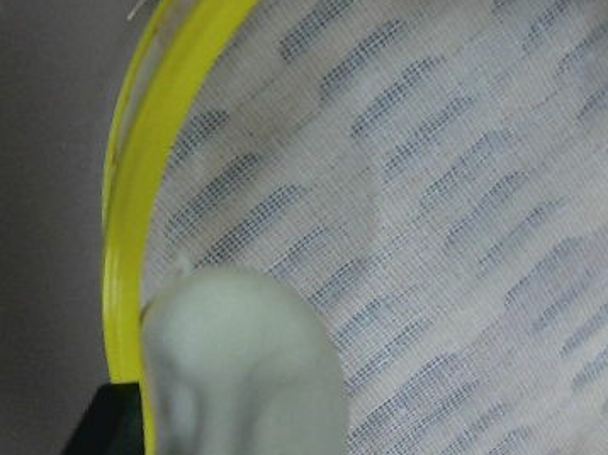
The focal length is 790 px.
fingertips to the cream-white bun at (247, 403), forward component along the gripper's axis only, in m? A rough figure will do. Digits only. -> 0.01
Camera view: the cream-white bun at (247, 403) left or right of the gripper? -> left
